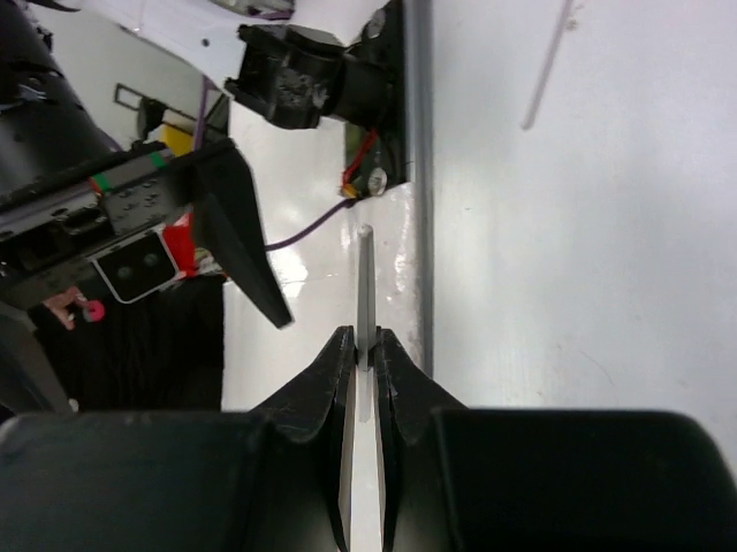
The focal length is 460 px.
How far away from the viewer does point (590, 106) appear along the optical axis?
286 millimetres

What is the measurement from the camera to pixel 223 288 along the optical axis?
0.927m

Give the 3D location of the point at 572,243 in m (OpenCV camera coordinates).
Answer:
(0.134, -0.020, 0.291)

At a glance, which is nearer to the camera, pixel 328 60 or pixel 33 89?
pixel 33 89

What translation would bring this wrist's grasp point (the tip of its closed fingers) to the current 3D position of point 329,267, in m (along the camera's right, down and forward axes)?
(-0.042, -0.029, 0.409)

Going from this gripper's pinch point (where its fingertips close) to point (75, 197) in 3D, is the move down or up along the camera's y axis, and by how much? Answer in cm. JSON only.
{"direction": "up", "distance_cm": 5.1}

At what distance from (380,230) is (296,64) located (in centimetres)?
17.6

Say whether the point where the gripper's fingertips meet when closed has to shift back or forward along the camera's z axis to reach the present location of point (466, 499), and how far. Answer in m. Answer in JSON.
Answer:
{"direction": "back", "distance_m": 0.115}

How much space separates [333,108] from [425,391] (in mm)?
392

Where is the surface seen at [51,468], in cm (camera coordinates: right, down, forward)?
(-2.2, 1.4, 3.1)

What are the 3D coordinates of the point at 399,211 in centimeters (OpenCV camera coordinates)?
(3.4, -6.1, 44.4)

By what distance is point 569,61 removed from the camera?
11.81 inches

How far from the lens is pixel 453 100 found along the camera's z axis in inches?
15.41

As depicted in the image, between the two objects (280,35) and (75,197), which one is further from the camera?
(280,35)

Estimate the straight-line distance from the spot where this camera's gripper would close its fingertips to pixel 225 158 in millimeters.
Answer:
104

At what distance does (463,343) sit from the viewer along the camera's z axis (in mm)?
367

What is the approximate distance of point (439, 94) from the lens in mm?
408

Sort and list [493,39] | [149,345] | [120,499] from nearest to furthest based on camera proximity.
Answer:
[120,499] → [493,39] → [149,345]

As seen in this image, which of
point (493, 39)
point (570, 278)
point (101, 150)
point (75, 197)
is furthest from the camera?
point (493, 39)

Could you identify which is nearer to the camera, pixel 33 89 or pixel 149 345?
pixel 33 89

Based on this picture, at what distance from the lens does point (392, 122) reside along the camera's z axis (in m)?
0.449

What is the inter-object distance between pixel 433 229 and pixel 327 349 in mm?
299

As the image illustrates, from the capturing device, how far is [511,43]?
1.119 ft

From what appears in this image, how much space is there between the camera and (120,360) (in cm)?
102.2

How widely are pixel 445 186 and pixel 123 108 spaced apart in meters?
3.428

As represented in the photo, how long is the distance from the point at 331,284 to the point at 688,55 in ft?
1.313

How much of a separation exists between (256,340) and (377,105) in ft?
1.516
